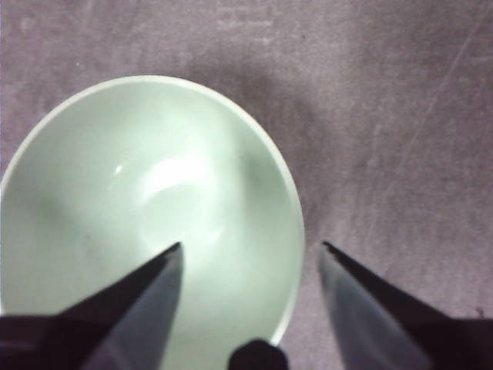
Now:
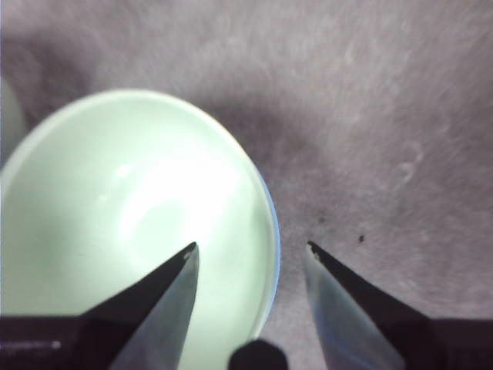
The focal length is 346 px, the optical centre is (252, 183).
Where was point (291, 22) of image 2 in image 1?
out of view
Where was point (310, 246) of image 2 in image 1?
on the gripper
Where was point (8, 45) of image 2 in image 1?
out of view
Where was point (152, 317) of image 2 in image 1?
on the gripper
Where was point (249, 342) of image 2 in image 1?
on the gripper
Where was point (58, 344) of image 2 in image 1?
on the gripper
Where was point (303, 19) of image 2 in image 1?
out of view
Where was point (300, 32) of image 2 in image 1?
out of view
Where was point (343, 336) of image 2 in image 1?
on the gripper
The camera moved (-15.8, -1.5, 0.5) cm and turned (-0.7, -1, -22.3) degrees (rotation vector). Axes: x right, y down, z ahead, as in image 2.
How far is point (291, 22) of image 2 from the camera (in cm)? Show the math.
Match in image 1: out of view, so can't triangulate
Estimated depth ~ 22.1 cm
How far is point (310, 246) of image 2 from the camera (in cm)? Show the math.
Match in image 1: it moves with the camera, so can't triangulate
Estimated depth ~ 12.7 cm
